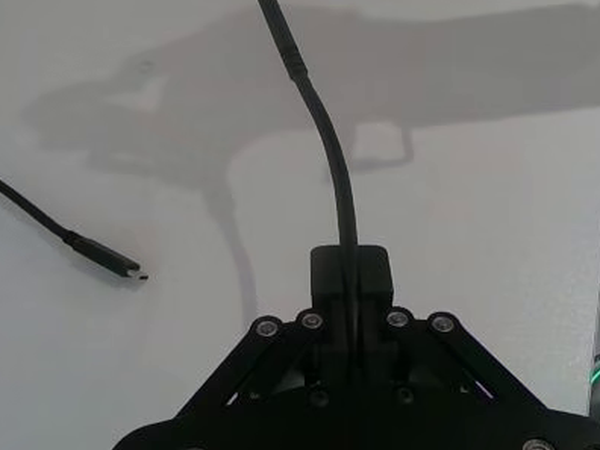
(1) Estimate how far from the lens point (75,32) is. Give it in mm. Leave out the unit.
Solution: 334
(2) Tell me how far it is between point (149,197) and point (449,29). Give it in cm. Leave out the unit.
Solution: 19.3
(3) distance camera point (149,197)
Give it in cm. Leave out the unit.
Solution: 27.4
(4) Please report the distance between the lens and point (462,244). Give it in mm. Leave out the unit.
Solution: 261
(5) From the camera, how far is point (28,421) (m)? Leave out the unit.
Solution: 0.225
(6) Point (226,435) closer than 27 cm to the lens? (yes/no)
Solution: Yes
